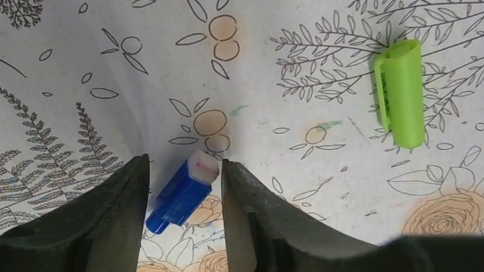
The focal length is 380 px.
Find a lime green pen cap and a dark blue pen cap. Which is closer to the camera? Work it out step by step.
Lime green pen cap: at (398, 61), depth ≈ 12.9 cm
Dark blue pen cap: at (186, 189), depth ≈ 14.9 cm
Compare the depths: 12.9 < 14.9
Closer: lime green pen cap
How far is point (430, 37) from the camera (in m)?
0.135
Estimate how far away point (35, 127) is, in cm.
14.4
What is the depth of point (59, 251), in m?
0.060
